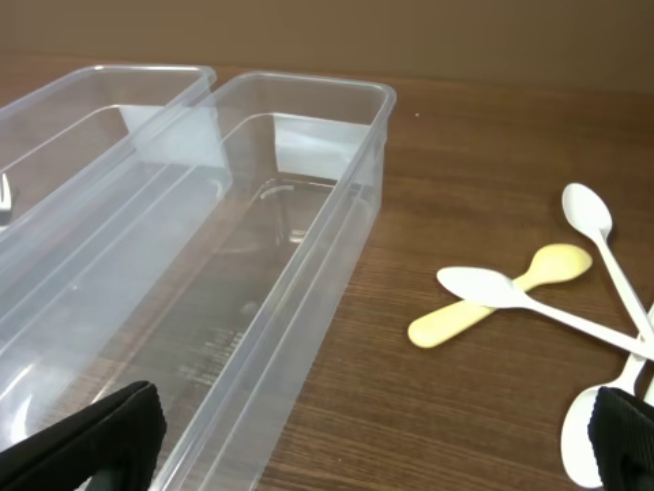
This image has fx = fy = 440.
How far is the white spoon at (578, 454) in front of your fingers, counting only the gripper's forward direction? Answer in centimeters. 9.3
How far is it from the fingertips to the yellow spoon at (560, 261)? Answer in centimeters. 27.3
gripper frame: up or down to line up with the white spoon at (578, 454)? down
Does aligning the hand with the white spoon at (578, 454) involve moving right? yes
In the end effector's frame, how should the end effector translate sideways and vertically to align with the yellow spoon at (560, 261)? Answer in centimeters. right 13.6, down 7.7
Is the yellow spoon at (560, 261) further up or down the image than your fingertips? up
